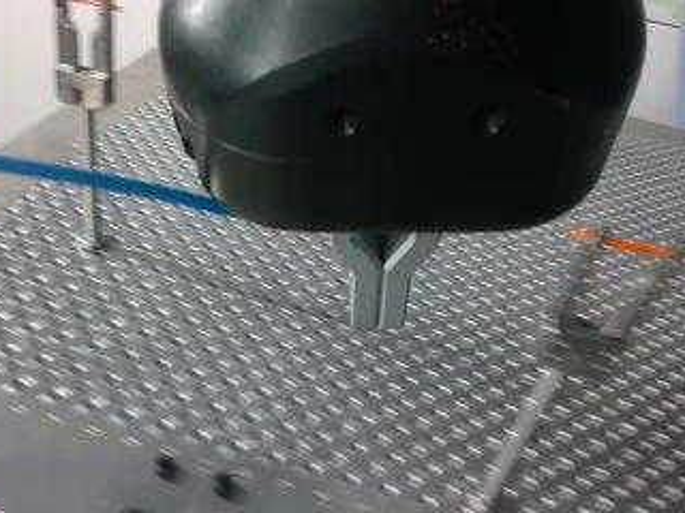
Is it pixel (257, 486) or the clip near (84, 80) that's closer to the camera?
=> pixel (257, 486)
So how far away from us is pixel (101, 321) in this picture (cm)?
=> 38.8
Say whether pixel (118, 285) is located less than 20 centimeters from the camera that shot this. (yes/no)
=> No.
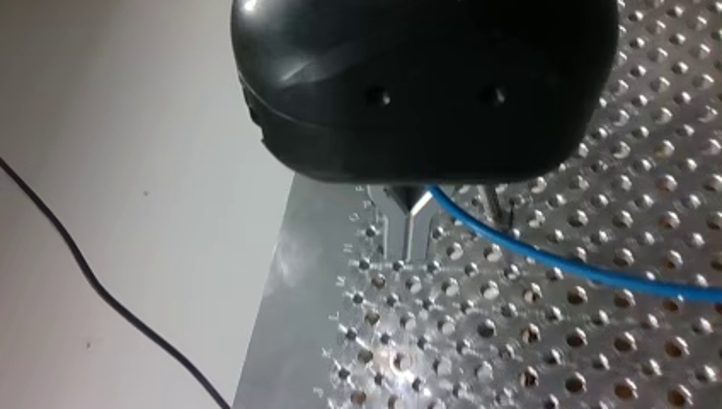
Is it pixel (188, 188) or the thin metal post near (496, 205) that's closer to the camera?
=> thin metal post near (496, 205)
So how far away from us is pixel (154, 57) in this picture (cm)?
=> 169.8
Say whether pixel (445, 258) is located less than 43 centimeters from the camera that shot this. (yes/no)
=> Yes.
